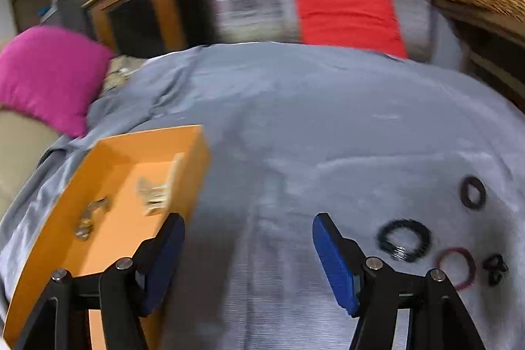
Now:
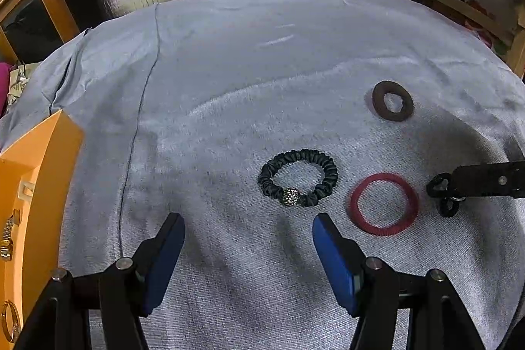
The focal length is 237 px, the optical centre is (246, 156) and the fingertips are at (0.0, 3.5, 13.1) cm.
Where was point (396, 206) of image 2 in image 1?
[462, 272]
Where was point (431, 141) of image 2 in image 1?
[492, 228]
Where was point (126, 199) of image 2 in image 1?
[257, 226]
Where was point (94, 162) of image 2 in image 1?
[223, 184]
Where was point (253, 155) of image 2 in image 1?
[372, 215]
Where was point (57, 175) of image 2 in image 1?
[189, 185]
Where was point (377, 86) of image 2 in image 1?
[463, 178]
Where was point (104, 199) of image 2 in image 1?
[236, 221]
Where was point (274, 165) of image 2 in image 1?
[388, 227]
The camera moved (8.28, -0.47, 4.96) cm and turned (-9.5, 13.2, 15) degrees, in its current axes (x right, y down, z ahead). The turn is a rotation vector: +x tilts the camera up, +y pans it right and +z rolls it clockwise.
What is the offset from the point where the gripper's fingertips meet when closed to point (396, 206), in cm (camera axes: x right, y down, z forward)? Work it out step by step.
Same point in image 1: (462, 272)
Lens distortion: too large to triangulate
Depth ≈ 14.7 cm
Right of the camera ≈ 11.1 cm
Down from the camera ≈ 3.7 cm
From the fingertips = (right, down, depth) − fingertips = (11.1, 3.7, 14.7) − (0.0, 3.5, 13.1) = (11.1, 0.2, 1.6) cm
Between the fingers? no
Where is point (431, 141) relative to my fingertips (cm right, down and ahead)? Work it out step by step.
Same point in image 1: (492, 228)
Lens distortion: too large to triangulate
Depth ≈ 17.0 cm
Right of the camera ≈ 17.2 cm
Down from the camera ≈ -1.4 cm
From the fingertips = (right, down, depth) − fingertips = (17.2, -1.4, 17.0) − (0.0, 3.5, 13.1) = (17.2, -4.9, 3.9) cm
Between the fingers? no
